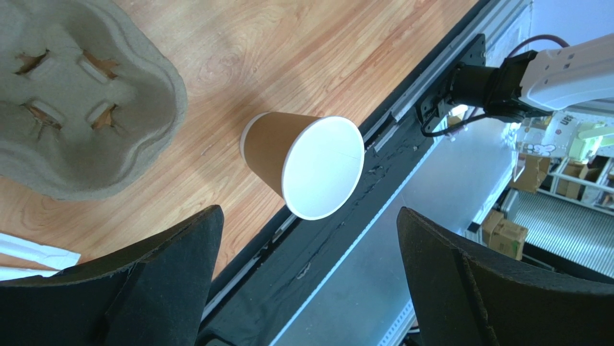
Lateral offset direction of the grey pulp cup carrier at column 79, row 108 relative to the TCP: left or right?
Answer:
left
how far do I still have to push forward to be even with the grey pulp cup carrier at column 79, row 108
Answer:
0.081m
